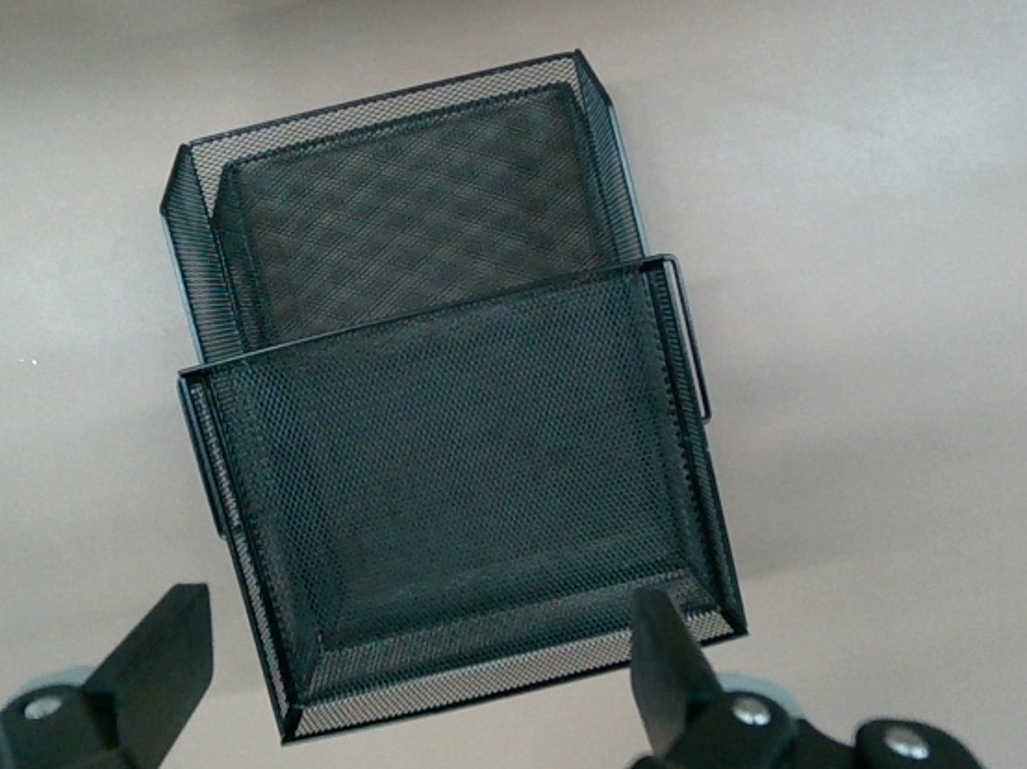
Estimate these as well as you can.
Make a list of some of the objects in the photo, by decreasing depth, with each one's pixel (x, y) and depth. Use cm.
1. black mesh basket: [464, 188]; 49.9 cm
2. black mesh basket: [456, 504]; 49.0 cm

